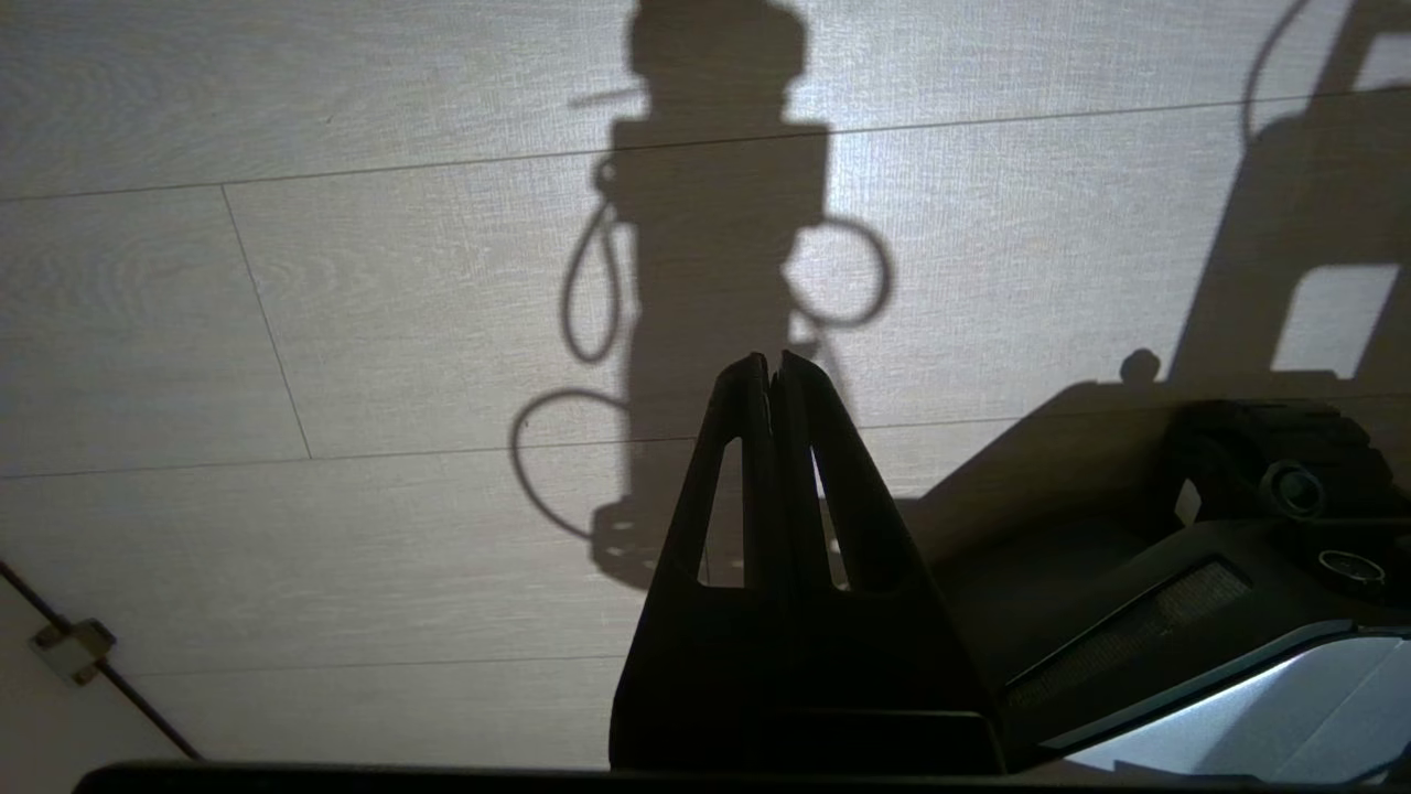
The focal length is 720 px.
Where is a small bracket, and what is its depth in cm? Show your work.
Location: (72, 650)
Opposite edges: (51, 622), (101, 672)
Apparent span = sqrt((101 - 51)^2 + (672 - 622)^2) = 71 px
True span ≈ 5.6 cm
Depth = focal length * true span / apparent span = 720 * 5.6 / 71 = 56.8 cm
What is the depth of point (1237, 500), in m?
0.371
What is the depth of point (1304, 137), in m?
0.418
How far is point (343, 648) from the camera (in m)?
0.602
